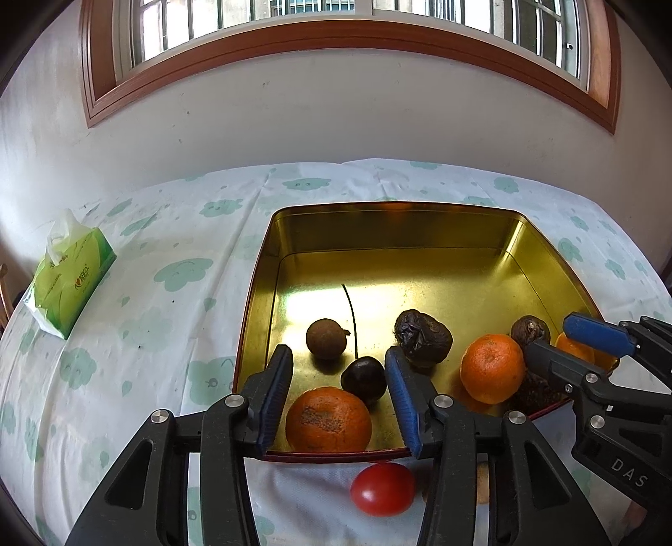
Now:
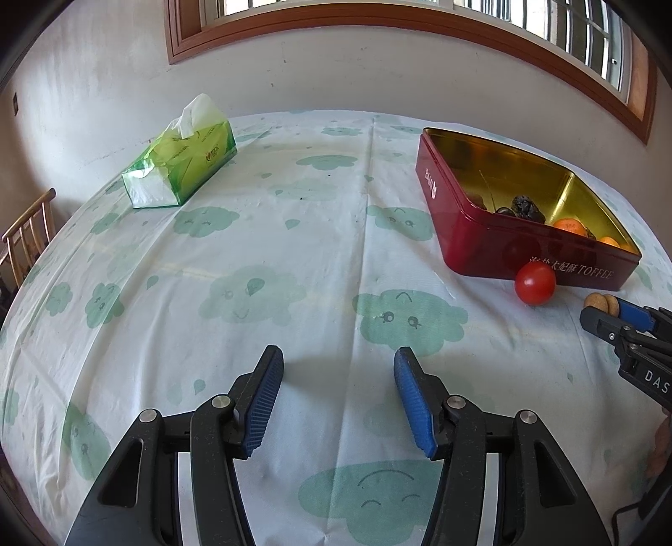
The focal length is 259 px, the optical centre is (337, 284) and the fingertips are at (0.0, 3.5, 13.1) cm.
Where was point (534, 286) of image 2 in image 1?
[376, 502]
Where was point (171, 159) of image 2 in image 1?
[47, 296]
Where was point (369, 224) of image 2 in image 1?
[185, 397]
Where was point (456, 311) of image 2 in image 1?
[260, 522]
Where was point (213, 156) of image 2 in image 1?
[83, 280]
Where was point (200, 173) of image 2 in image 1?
[75, 301]
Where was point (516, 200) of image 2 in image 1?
[398, 328]
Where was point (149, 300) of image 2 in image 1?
[54, 450]
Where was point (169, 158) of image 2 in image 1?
[45, 294]
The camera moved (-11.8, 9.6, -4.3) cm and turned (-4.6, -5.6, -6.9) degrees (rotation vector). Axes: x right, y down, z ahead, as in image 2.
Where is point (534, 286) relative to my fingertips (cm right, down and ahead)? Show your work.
In image 1: (376, 502)
Lens distortion: too large to triangulate
Estimated depth: about 13.1 cm
Right of the camera: about 12.6 cm
Down from the camera: about 0.1 cm
Offset = (right, down, depth) - fingertips = (12.6, 0.1, 13.1) - (0.0, 3.5, 13.1) = (12.6, -3.4, 0.0) cm
Would the fingertips close on that exact spot? no
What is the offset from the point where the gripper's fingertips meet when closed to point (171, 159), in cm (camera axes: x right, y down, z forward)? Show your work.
In image 1: (47, 296)
Lens distortion: too large to triangulate
Estimated depth: about 20.5 cm
Right of the camera: about -17.3 cm
Down from the camera: about -12.9 cm
Offset = (right, down, depth) - fingertips = (-17.3, -12.9, 20.5) - (0.0, 3.5, 13.1) = (-17.3, -16.4, 7.4) cm
Would the fingertips close on that exact spot? no
